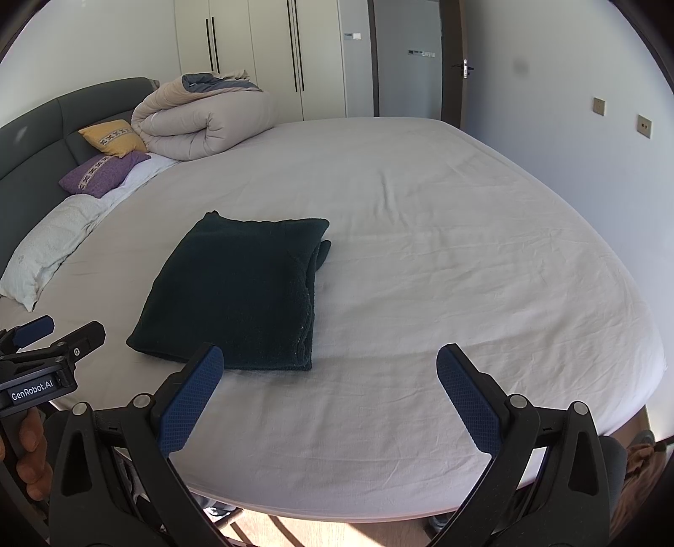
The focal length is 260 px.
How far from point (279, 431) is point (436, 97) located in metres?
4.111

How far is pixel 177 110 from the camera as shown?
0.918 m

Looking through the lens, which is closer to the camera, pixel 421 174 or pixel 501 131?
pixel 421 174

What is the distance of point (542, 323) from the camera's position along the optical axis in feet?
0.869

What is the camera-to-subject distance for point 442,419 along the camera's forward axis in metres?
0.206

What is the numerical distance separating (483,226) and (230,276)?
1.479 ft

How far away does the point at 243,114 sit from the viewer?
1.040 m

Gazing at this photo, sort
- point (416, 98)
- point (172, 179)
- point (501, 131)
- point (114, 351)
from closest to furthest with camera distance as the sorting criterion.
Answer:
point (114, 351), point (172, 179), point (501, 131), point (416, 98)

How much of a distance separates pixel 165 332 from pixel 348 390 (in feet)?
0.724

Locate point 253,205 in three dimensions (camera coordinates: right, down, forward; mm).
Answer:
(-179, -151, 564)

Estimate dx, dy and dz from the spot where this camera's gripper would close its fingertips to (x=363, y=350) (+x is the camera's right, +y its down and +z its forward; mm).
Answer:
(34, 50, 149)

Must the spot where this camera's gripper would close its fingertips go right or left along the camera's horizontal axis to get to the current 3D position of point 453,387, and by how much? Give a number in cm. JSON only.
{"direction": "right", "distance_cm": 4.9}

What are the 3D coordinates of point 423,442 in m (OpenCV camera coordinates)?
(0.084, 0.157, 0.192)

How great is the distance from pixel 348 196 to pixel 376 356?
15.44 inches

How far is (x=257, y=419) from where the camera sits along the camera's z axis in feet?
0.727

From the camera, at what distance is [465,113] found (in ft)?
5.496

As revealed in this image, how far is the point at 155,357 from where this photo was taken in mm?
273

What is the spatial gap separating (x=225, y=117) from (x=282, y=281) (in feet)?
3.391

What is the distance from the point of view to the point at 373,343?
0.283 meters

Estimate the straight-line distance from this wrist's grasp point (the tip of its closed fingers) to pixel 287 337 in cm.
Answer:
13.4

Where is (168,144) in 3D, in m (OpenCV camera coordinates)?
(-0.850, -0.661, 1.038)

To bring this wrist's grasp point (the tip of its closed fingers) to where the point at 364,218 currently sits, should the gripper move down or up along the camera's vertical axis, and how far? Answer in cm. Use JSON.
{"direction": "up", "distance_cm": 14.0}

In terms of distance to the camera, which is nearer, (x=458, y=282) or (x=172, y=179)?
(x=458, y=282)

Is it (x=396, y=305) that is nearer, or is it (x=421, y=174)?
(x=396, y=305)

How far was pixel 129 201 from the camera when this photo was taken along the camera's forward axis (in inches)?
29.42

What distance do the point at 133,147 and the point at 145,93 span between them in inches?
30.98

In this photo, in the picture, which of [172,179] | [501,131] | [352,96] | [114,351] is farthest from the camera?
[352,96]
